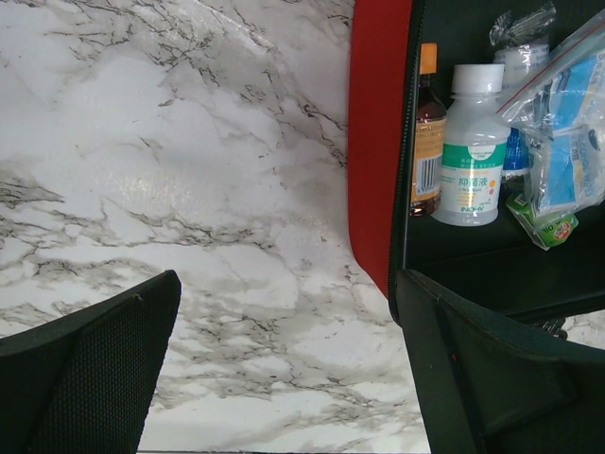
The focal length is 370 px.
(1) am i right that the spot at pixel 487,269 is further from camera than the spot at pixel 538,26
Yes or no?
Solution: Yes
(2) Is the spot at pixel 188,358 more distant from the camera than 10 cm? Yes or no?
Solution: Yes
(3) how about the spot at pixel 580,184, is it farther than 20 cm from the camera
Yes or no?
Solution: Yes
